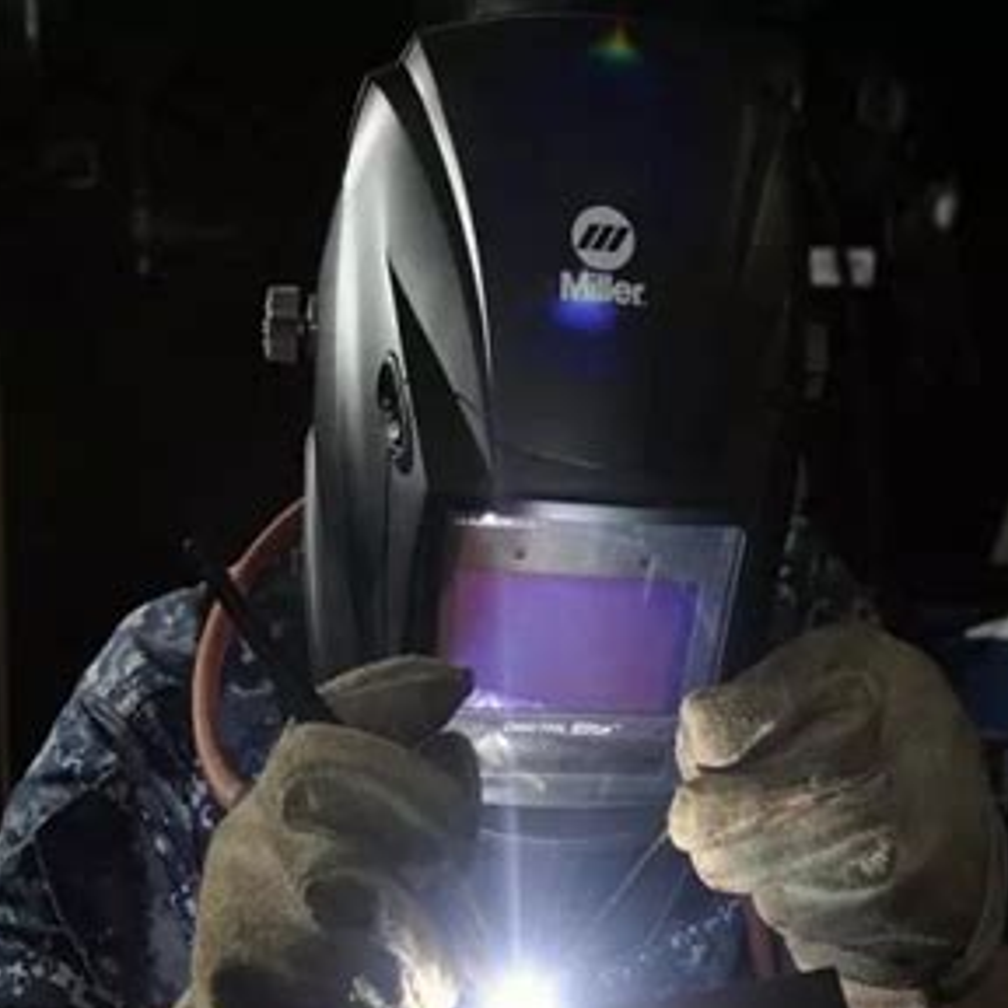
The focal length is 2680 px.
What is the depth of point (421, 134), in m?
1.038
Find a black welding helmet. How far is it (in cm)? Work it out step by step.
Position in the image: (558, 393)
Edges: (537, 841), (579, 15)
Size in the image = sqrt((579 - 537)^2 + (841 - 15)^2) = 827 px
True size: about 31.8 cm
Depth = focal length * true size / size in the image = 2680 * 31.8 / 827 = 103.1 cm
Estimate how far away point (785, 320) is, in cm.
104.9
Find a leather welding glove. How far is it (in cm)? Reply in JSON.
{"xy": [330, 883], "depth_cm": 93.9}
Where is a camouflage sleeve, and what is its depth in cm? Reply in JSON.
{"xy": [68, 925], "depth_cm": 111.1}
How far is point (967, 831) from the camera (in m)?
1.020
